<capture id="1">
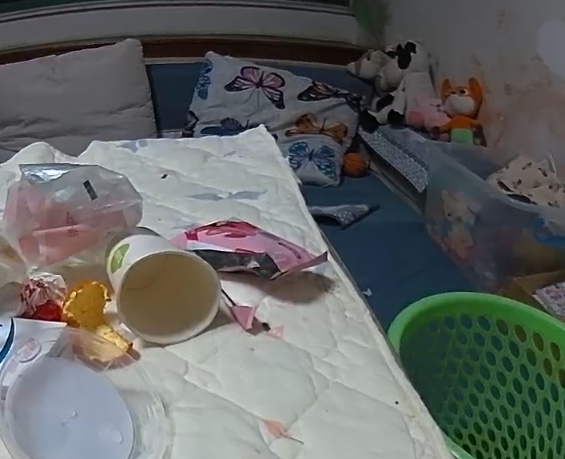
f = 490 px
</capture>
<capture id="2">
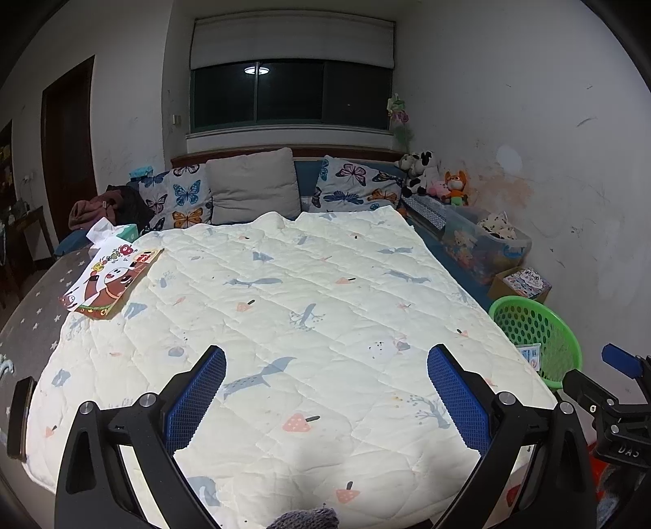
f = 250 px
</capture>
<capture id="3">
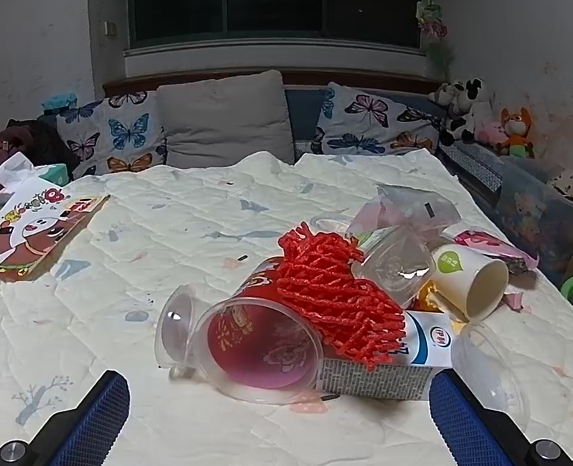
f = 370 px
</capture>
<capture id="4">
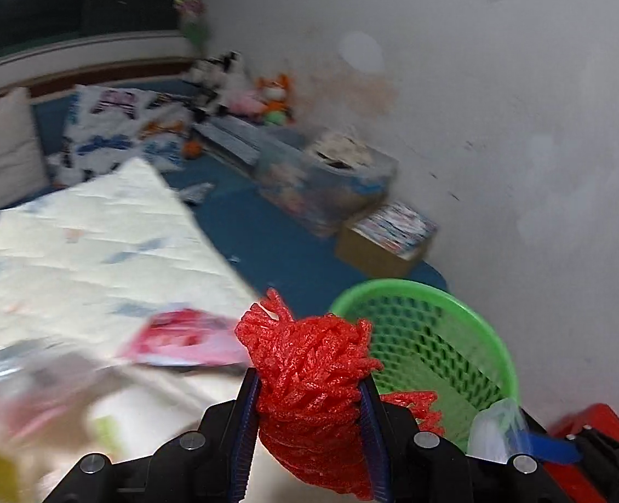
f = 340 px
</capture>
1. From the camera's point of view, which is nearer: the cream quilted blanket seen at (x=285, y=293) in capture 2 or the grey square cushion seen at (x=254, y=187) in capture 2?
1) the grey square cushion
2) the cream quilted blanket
2)
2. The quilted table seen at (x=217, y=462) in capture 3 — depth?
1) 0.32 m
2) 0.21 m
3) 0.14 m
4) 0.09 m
2)
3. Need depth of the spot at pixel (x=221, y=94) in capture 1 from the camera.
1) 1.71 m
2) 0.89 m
1)
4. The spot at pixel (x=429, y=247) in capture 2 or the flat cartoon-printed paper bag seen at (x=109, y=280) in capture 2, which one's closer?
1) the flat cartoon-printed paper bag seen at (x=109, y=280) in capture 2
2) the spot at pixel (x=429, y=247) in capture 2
1)
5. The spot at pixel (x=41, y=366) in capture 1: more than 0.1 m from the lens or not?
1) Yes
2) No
1)
